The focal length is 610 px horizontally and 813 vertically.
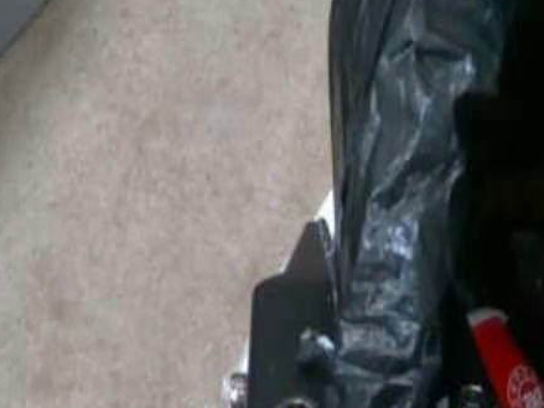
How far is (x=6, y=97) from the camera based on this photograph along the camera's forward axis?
582mm

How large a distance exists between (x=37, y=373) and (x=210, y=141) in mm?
201

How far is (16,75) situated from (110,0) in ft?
0.36

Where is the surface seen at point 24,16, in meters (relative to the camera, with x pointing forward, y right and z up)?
(0.614, -0.249, 0.140)

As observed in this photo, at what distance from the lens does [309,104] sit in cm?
53.5

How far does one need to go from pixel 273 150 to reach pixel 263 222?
0.184 ft

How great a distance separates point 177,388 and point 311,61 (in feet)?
0.85

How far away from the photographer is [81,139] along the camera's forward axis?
546 mm

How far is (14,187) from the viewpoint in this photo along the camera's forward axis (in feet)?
1.74

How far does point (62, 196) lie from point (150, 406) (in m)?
0.17

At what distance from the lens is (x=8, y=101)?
579 millimetres

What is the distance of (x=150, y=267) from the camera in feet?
1.56

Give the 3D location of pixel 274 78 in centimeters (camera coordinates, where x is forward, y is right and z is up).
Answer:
(55.4, 0.2, 8.3)

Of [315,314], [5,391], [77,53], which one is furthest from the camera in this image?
[77,53]

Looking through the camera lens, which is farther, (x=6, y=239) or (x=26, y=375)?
(x=6, y=239)

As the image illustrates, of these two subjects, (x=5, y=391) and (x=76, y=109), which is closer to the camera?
(x=5, y=391)

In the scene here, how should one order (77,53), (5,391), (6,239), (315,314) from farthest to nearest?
(77,53) > (6,239) > (5,391) > (315,314)

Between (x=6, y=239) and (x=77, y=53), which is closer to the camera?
(x=6, y=239)

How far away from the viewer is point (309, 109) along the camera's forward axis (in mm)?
534

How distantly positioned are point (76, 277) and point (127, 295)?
0.05 m

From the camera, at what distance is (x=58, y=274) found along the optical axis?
0.48 meters

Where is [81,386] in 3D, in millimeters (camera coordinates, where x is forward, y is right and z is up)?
(434, -140, -100)

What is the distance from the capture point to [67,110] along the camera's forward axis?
22.21 inches
